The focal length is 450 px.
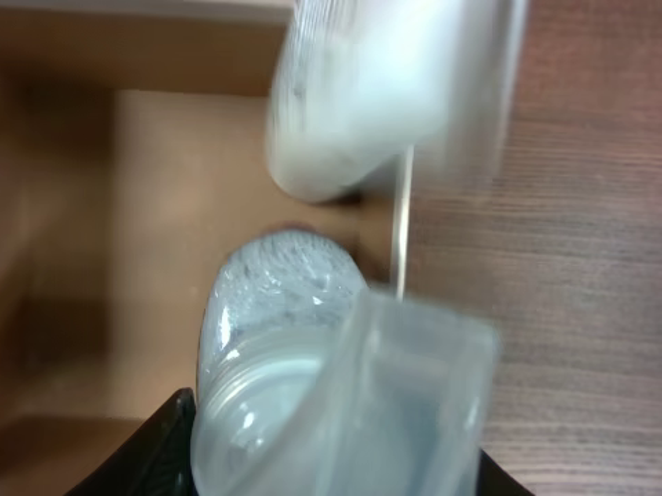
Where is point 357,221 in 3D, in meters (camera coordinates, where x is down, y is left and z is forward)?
(-0.015, -0.014, 0.249)

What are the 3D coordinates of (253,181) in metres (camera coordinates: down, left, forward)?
(-0.036, 0.043, 0.242)

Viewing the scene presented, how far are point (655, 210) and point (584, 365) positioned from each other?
0.098 meters

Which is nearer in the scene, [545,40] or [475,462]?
[475,462]

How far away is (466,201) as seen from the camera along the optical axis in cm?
25.3

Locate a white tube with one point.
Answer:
[385, 83]

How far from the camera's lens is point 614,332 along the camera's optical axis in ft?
0.865

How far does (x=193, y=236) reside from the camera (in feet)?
0.793

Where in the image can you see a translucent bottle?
[316,360]

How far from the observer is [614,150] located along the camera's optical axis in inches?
10.15

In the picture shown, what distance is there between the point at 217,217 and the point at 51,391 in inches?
5.30

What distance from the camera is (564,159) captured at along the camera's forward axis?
25.6cm

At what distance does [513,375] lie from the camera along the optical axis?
0.261 metres

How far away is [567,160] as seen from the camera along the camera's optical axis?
256mm

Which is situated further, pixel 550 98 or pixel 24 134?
pixel 550 98

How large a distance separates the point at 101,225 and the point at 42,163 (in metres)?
0.046

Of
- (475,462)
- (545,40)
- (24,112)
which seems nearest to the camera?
(475,462)

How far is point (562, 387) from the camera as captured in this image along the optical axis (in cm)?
26.3

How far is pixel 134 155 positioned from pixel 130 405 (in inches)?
5.47
